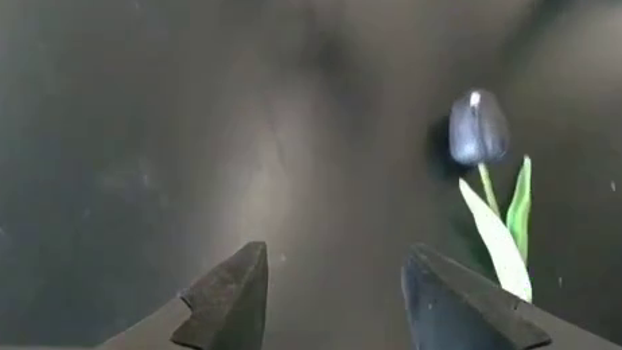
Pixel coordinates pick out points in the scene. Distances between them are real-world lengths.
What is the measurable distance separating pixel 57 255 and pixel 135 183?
2.16 inches

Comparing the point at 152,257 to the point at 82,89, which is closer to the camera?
the point at 152,257

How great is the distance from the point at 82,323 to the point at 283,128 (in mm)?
157

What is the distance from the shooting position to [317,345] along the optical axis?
0.24 meters

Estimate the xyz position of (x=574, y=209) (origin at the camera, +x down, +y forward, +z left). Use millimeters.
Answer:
(24, 301, -181)

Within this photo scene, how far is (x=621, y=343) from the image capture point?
0.897 ft

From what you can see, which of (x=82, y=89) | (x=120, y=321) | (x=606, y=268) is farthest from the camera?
(x=606, y=268)

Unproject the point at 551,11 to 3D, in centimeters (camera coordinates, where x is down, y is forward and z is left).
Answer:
(-13.3, 36.3, -19.6)

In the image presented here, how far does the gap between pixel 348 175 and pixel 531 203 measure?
12.8cm

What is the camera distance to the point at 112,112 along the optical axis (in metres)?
0.26

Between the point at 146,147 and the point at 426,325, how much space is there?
0.692 feet

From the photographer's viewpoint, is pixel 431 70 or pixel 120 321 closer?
pixel 120 321

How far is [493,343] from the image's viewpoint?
6.5 cm

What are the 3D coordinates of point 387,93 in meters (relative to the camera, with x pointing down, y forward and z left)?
(-0.056, 0.303, -0.052)

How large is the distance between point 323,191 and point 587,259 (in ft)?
0.60

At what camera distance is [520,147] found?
1.018 feet

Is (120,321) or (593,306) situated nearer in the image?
(120,321)

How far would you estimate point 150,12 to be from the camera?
28.8cm

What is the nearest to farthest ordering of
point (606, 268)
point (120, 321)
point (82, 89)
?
1. point (120, 321)
2. point (82, 89)
3. point (606, 268)

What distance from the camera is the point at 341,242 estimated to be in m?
0.26

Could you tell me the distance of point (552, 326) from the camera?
6.5cm

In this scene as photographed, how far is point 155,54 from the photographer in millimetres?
278

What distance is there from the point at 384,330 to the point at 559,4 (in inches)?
12.10
